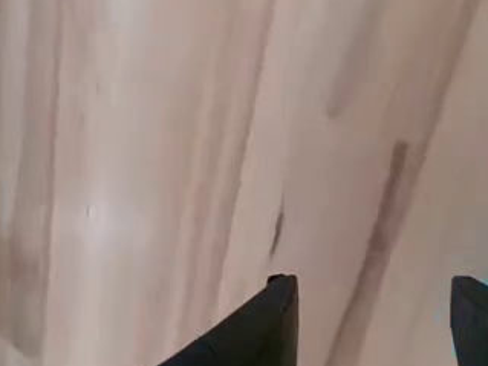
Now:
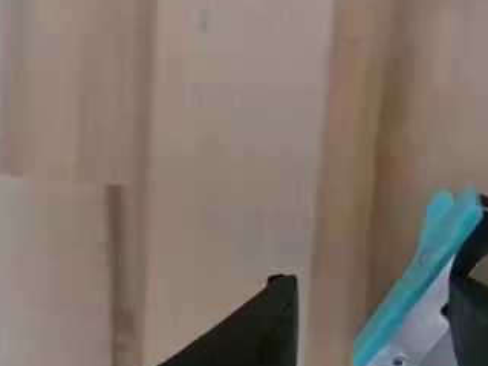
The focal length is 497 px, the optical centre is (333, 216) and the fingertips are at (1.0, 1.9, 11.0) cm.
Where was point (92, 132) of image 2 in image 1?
[399, 101]
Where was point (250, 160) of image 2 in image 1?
out of view
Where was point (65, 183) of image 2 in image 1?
[367, 134]
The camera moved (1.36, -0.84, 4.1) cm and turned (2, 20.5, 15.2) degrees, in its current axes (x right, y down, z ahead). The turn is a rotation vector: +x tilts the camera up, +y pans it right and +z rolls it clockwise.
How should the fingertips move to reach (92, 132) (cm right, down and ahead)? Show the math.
In image 1: (399, 101)
Lens distortion: small
With the camera's turn undone = (399, 101) rotated by (-2, -20.5, -15.2) degrees = (190, 127)
Parallax in x = 190 − 92 = 98 px
Pixels from centre = 190 − 333 = -143 px
Depth = (focal length × move right − pixels from centre × move ahead) / parallax = (497 × 1.36 − (-143) × 4.1) / 98 = (675.92 − (-586.3)) / 98 = 1262.22 / 98 = 12.9 cm
Right of the camera = (x − centre x) × depth / focal length = (92 − 333) × 12.9 / 497 = -6.3 cm
Down from the camera = (y − centre y) × depth / focal length = (132 − 216) × 12.9 / 497 = -2.2 cm
Offset = (right, down, depth) − fingertips = (-6.3, -2.2, 12.9) − (1.0, 1.9, 11.0) = (-7.3, -4.1, 1.9) cm
If I closed now, would that point be between the fingertips? no
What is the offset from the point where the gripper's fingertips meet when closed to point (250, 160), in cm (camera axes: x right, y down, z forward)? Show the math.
In image 1: out of view, so can't triangulate
Depth ≈ 12.6 cm
Right of the camera = (x − centre x) × depth / focal length = (250 − 333) × 12.6 / 497 = -2.1 cm
Down from the camera = (y − centre y) × depth / focal length = (160 − 216) × 12.6 / 497 = -1.4 cm
Offset = (right, down, depth) − fingertips = (-2.1, -1.4, 12.6) − (1.0, 1.9, 11.0) = (-3.1, -3.3, 1.6) cm
If I closed now, would that point be between the fingertips? no
